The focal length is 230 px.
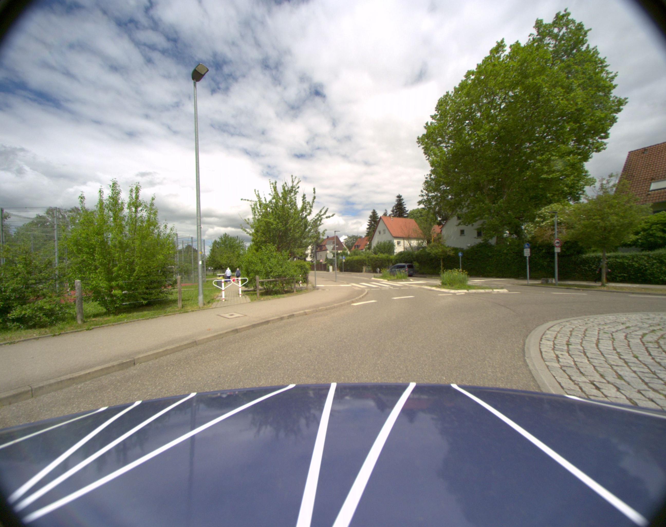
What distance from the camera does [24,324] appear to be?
557cm

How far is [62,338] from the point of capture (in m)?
5.12

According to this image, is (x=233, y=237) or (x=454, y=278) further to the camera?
(x=233, y=237)

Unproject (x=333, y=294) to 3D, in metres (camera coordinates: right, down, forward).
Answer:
(-0.02, 1.57, 13.06)

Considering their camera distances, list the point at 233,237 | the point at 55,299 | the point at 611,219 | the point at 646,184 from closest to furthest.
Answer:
1. the point at 55,299
2. the point at 611,219
3. the point at 646,184
4. the point at 233,237

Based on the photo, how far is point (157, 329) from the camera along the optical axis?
19.6 feet

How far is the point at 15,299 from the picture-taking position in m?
5.18

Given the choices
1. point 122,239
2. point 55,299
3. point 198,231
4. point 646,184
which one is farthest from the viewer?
point 646,184

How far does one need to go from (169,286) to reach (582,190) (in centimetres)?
3826

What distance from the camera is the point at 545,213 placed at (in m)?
19.9

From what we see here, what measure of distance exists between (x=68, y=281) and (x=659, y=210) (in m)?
34.6

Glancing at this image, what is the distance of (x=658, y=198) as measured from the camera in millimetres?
17711

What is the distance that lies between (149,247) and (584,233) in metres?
22.7

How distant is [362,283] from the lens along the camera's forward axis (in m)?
21.6

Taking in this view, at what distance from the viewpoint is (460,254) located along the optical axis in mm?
25016

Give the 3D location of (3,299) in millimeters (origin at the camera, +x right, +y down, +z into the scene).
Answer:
(-7724, 778, 5457)

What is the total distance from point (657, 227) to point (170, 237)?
27731 millimetres

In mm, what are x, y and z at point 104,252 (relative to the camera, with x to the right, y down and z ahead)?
(-6238, -363, 6345)

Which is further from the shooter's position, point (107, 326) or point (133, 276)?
point (133, 276)

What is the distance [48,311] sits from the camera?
17.5 feet

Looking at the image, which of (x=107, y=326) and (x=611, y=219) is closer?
(x=107, y=326)

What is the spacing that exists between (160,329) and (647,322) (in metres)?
12.7

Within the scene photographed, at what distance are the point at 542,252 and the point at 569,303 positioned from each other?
14.2 m
